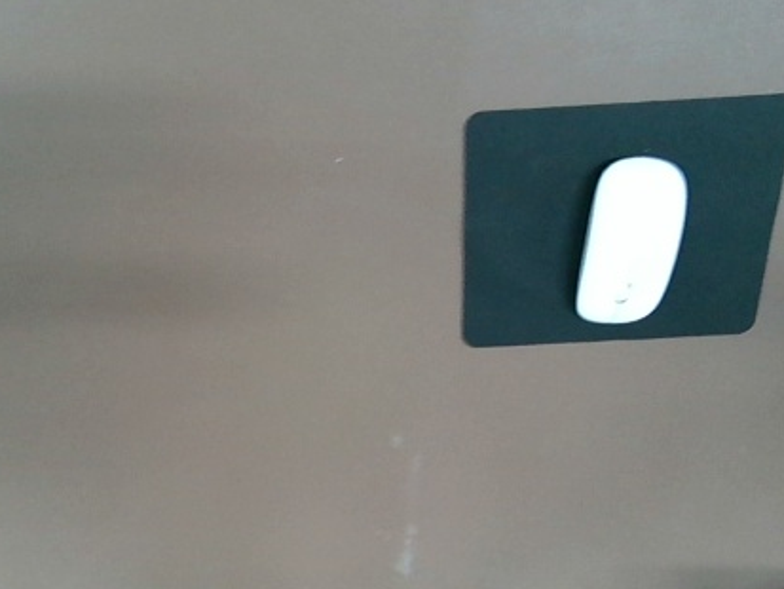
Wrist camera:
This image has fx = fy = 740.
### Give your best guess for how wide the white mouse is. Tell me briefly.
The white mouse is roughly 61 millimeters across.

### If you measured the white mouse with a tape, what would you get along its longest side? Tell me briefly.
In the real world, the longest dimension of the white mouse is about 108 millimeters.

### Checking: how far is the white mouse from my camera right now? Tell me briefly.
The range from the camera to the white mouse is 470 millimeters.

